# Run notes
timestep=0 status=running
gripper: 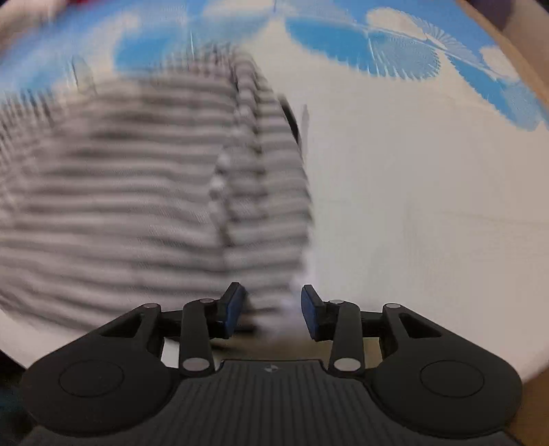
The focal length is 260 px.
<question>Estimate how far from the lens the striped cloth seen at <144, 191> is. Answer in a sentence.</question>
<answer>In camera coordinates, the striped cloth seen at <144, 191> has a depth of 6.6 in.</answer>
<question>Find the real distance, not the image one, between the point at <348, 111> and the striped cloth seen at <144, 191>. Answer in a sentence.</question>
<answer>The estimated distance from the striped cloth seen at <144, 191> to the point at <348, 111> is 8.7 in.</answer>
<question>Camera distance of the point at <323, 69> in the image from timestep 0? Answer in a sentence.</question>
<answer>The distance from the camera to the point at <323, 69> in the image from timestep 0 comes out to 10.9 in.</answer>
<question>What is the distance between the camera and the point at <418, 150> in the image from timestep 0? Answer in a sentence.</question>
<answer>The point at <418, 150> in the image from timestep 0 appears at a camera distance of 9.4 in.</answer>
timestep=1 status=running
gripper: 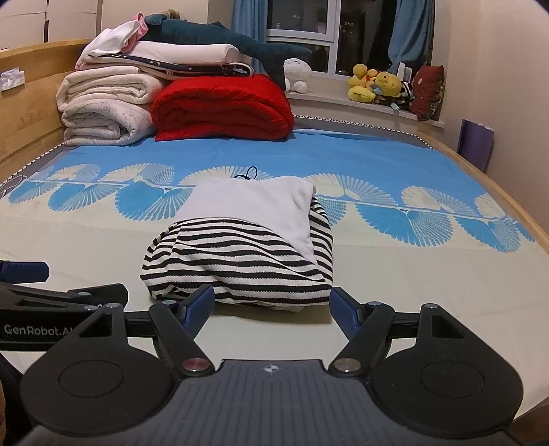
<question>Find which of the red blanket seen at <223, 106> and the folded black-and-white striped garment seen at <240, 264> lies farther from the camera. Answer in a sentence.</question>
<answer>Comparing how far the red blanket seen at <223, 106> and the folded black-and-white striped garment seen at <240, 264> are from the camera, the farther is the red blanket.</answer>
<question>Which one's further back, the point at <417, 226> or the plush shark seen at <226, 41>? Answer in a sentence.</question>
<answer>Between the point at <417, 226> and the plush shark seen at <226, 41>, the object deeper in the scene is the plush shark seen at <226, 41>.</answer>
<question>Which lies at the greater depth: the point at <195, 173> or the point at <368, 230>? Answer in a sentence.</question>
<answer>Between the point at <195, 173> and the point at <368, 230>, the more distant from the lens is the point at <195, 173>.</answer>
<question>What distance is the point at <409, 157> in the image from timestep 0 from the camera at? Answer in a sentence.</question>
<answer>The point at <409, 157> in the image from timestep 0 has a depth from the camera of 9.2 in.</answer>
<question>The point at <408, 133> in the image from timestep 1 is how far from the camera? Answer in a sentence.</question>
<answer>The point at <408, 133> in the image from timestep 1 has a depth from the camera of 51.8 in.</answer>
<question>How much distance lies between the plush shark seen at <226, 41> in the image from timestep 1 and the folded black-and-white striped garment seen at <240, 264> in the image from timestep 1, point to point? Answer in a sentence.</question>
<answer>A straight line from the plush shark seen at <226, 41> in the image from timestep 1 to the folded black-and-white striped garment seen at <240, 264> in the image from timestep 1 would be 42.2 in long.</answer>
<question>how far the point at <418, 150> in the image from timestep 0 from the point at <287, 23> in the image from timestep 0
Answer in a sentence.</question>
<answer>The segment joining the point at <418, 150> in the image from timestep 0 and the point at <287, 23> in the image from timestep 0 has a length of 11.9 in.</answer>
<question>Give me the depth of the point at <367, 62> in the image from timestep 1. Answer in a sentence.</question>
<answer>The range from the camera to the point at <367, 62> in the image from timestep 1 is 69.8 in.</answer>
